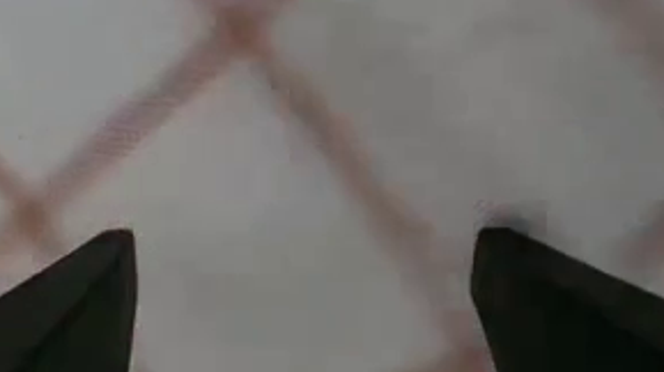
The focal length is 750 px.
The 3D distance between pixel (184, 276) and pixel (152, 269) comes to 7 millimetres.
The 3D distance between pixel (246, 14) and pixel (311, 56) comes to 13 millimetres.
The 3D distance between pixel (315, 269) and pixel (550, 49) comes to 53 millimetres.
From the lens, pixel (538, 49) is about 117 millimetres away.
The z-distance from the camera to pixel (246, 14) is 124 millimetres.
